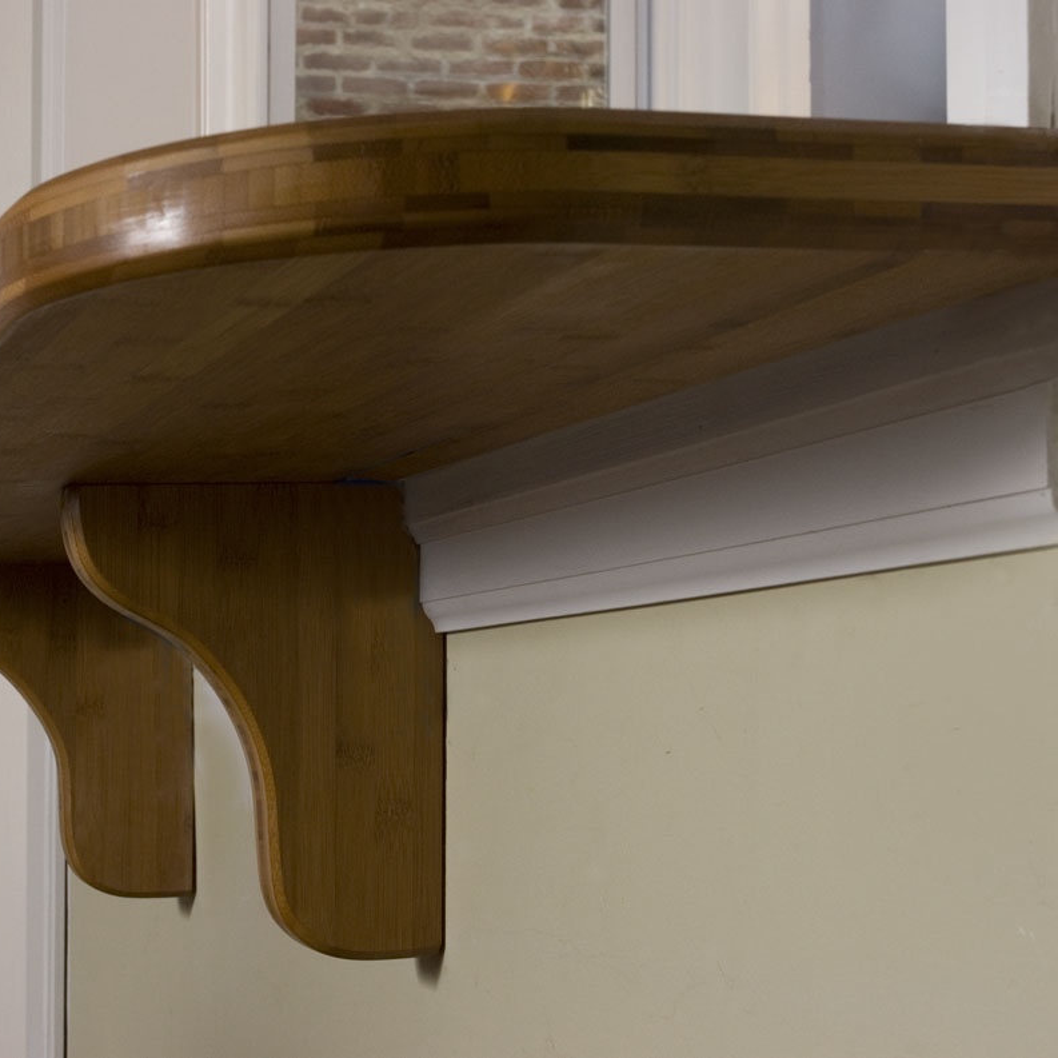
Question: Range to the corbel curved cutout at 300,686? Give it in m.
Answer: 1.316 m

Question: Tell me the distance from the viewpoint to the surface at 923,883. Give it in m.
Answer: 0.985 m

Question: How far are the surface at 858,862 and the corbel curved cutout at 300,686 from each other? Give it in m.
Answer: 0.385 m

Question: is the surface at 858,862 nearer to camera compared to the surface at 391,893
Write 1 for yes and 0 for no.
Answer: 1

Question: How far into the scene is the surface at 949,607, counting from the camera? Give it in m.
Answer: 0.977 m

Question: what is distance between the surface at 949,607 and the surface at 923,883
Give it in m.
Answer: 0.109 m

